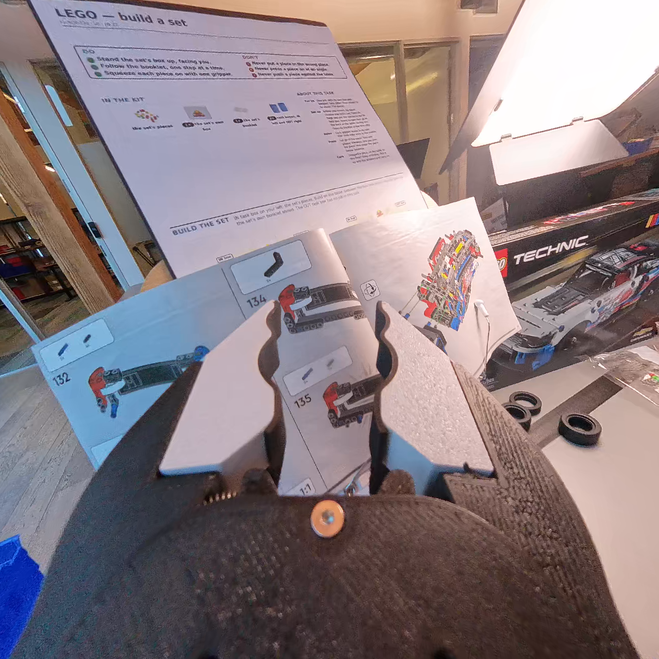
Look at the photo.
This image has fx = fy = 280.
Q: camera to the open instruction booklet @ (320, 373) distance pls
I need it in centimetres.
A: Roughly 21.3 centimetres.
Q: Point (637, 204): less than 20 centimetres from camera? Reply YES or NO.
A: NO
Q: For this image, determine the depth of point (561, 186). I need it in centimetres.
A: The camera is 42.4 centimetres from point (561, 186).
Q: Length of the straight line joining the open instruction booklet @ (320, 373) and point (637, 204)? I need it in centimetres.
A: Looks like 54.0 centimetres.
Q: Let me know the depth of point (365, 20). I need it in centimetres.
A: 299.2 centimetres, roughly.
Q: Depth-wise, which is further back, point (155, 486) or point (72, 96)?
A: The farther one is point (72, 96).
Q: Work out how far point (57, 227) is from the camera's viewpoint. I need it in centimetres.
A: Roughly 168.0 centimetres from the viewpoint.
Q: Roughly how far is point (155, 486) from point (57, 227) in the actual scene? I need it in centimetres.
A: The distance is about 237.8 centimetres.
